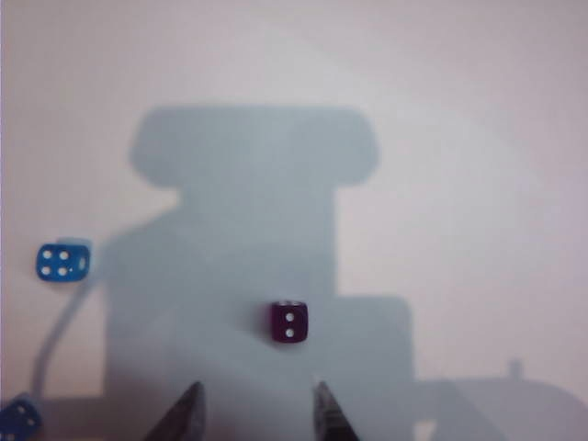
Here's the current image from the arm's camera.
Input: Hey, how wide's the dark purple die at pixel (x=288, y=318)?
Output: ~1.1 centimetres
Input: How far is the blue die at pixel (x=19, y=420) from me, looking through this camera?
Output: ~12.7 centimetres
